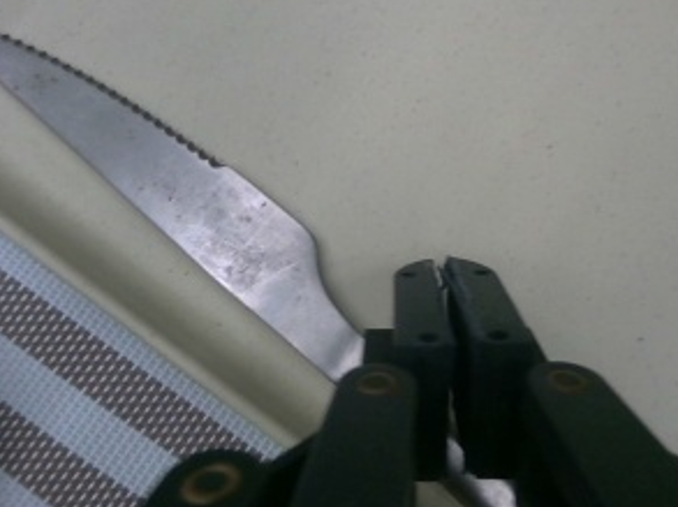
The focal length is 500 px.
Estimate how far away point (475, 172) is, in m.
0.115
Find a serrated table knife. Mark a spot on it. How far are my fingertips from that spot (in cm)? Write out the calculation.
Where the fingertips would meet: pixel (443, 300), depth: about 11.4 cm
Serrated table knife: pixel (158, 186), depth: about 11.1 cm
Ahead = object depth - fingertip depth = 11.1 - 11.4 = -0.3 cm
Right of the fingertips: about -6.3 cm
Down from the fingertips: about -2.5 cm
Total distance = sqrt(ahead^2 + right^2 + down^2) = sqrt((-0.3)^2 + (-6.3)^2 + (-2.5)^2) = 6.8 cm
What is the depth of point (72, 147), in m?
0.111
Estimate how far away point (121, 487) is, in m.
0.108
